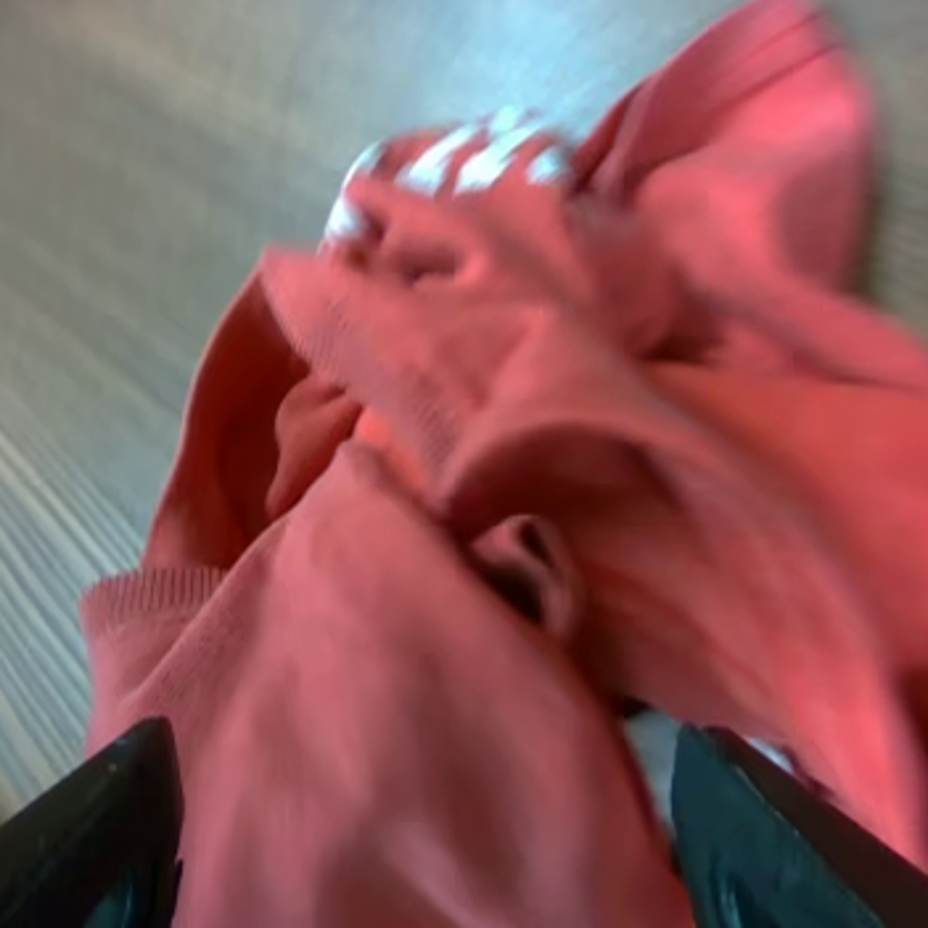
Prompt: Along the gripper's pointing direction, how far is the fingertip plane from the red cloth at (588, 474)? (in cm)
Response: About 3.9 centimetres.

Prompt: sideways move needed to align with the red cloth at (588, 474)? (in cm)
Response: 2.0 centimetres to the right.

